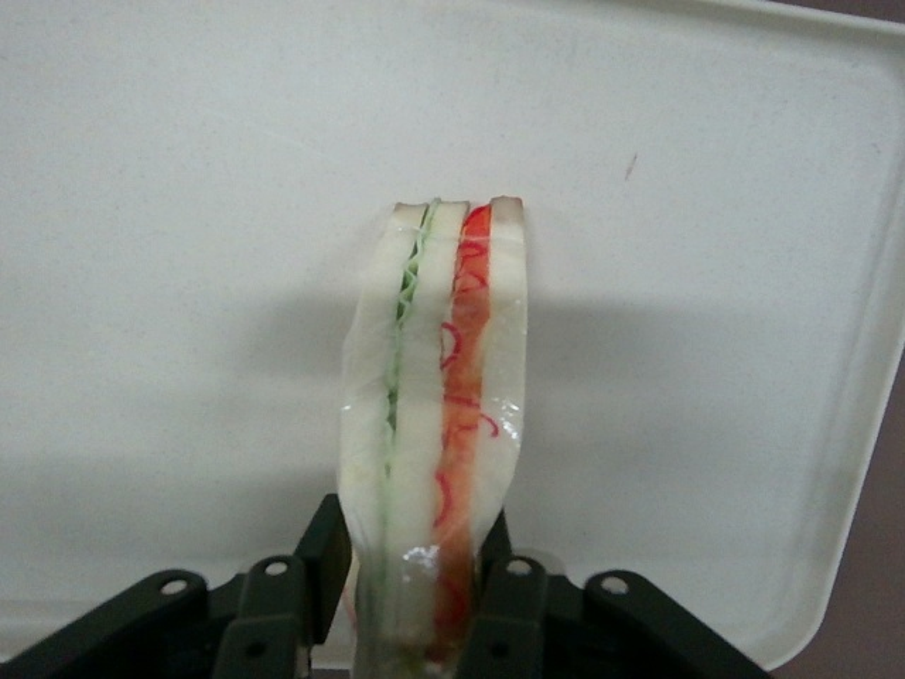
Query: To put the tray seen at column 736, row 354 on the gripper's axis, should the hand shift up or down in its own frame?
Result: You'd move up.
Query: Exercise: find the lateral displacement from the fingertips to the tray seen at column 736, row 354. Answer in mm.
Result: I'd say 125mm right.
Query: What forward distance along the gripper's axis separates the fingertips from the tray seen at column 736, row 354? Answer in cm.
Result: About 6.2cm along the axis.
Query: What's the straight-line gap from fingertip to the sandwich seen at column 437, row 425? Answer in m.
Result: Estimated at 0.044m.
